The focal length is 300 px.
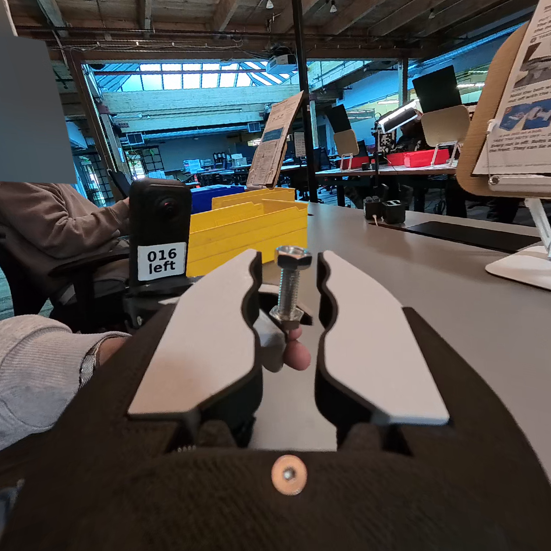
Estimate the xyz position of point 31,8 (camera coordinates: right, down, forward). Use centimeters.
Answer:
(-333.6, -366.2, 421.5)

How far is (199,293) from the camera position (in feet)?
0.329

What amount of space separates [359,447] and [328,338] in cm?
2.9

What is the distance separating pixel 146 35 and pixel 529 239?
254.96 inches

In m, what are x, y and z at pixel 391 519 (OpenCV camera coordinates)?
(0.018, 0.038, 0.045)

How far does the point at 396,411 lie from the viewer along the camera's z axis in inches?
2.53

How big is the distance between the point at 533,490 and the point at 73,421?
0.089m

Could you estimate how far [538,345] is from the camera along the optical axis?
0.920 ft

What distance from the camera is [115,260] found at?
997 mm

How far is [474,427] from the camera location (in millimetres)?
61

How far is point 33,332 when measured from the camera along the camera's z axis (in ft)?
0.898

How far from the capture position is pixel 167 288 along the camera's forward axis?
0.721ft

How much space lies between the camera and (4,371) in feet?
0.825

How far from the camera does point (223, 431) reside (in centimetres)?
6.1

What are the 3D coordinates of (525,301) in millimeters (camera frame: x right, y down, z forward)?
(313, 34, 353)

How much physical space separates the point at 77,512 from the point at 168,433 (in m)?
0.017

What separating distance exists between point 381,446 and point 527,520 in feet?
0.080

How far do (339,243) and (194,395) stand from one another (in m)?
0.654
